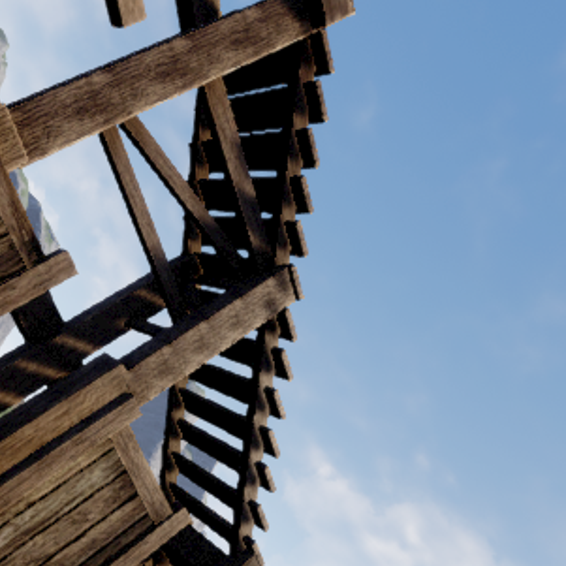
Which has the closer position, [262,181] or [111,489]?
[111,489]

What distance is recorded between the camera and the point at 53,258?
3.29 meters

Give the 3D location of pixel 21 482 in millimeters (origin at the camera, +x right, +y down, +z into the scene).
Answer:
(-1578, 1197, 3293)

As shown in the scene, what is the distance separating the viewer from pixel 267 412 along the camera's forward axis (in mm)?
5776

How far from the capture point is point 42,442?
13.5 feet

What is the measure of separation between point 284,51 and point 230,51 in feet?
3.32

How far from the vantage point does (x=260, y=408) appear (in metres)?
5.70

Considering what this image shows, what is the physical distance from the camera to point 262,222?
5486 mm

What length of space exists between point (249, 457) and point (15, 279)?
3270 millimetres

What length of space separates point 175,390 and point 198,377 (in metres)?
0.33

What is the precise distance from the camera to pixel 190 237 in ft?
21.7

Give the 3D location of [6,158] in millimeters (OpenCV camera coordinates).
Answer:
(-1787, -792, 3776)

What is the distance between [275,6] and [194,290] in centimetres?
251

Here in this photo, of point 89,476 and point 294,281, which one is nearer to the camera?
point 89,476

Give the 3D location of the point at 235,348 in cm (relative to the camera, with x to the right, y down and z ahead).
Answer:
(-51, 69, 616)

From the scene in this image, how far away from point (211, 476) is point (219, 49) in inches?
160

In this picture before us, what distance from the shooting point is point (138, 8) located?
7175 millimetres

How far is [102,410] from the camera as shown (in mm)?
3699

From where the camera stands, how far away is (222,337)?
5.17m

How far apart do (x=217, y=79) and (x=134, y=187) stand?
42.1 inches
